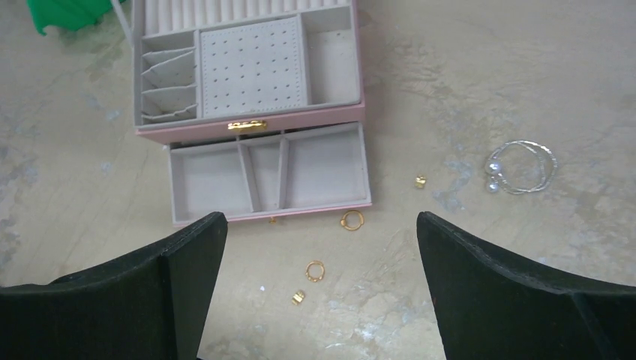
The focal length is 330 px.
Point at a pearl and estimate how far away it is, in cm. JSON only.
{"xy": [493, 165], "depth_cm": 34.3}
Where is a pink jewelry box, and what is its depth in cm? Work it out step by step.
Pixel: (248, 74)
Edge pixels: (134, 114), (363, 99)
Size in pixels = sqrt((363 - 134)^2 + (114 - 99)^2) = 229 px
Actual size ≈ 22.8 cm
Distance = focal length * actual size / size in pixels = 330 * 22.8 / 229 = 32.9 cm
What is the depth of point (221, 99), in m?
0.318
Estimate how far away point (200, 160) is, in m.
0.385
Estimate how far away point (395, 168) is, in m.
0.364
